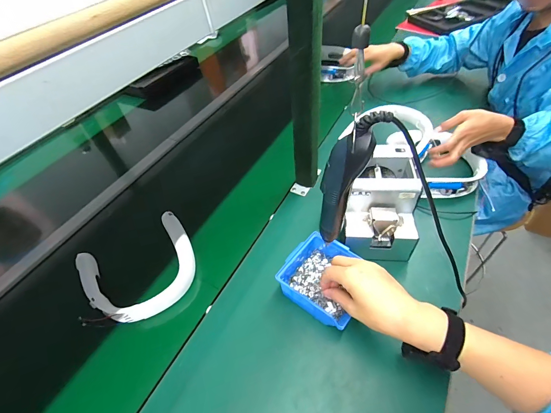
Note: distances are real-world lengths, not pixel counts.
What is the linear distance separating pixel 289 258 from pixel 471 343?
0.922ft

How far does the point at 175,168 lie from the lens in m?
1.614

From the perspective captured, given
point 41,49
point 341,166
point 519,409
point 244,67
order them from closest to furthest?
1. point 41,49
2. point 341,166
3. point 519,409
4. point 244,67

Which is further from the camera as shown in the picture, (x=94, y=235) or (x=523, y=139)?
(x=94, y=235)

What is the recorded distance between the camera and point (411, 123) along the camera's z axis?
29.58 inches

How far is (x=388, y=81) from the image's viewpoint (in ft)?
3.591

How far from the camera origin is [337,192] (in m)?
0.350

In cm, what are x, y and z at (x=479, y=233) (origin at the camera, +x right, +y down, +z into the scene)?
(70.7, 9.3, 100.3)

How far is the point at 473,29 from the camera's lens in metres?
0.911

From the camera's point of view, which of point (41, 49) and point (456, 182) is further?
point (456, 182)

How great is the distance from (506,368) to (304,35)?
1.754 ft

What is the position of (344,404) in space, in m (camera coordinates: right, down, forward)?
(0.099, 0.287, 0.418)

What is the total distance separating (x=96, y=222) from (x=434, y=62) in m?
1.331

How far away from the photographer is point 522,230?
1.632 metres

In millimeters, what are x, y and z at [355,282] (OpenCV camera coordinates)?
(114, 109, 415)

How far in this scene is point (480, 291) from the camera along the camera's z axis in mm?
1531

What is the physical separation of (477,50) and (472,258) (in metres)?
1.030

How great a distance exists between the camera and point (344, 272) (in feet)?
1.405

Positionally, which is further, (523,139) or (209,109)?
(209,109)

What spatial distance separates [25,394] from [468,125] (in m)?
1.368

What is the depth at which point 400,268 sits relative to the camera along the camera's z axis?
1.859ft

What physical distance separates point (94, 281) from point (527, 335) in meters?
1.879

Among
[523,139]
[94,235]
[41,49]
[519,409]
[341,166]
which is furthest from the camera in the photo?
[94,235]
